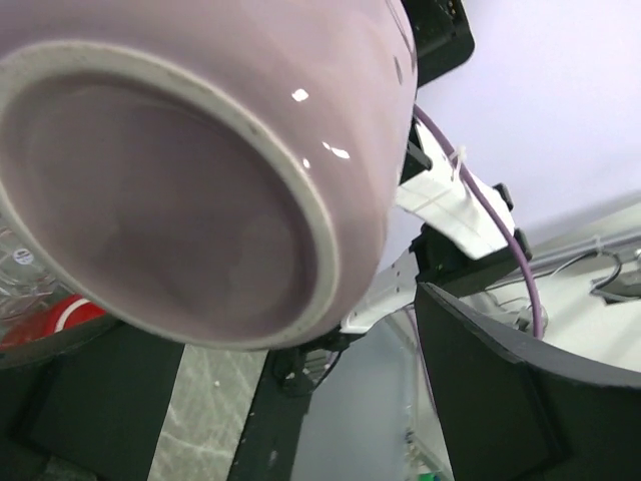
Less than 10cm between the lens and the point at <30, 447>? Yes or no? Yes
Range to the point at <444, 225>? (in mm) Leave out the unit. 384
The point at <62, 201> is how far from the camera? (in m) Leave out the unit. 0.073
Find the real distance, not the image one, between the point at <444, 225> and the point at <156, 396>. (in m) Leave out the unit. 0.324
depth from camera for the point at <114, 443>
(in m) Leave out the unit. 0.094
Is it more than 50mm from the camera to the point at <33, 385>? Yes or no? Yes
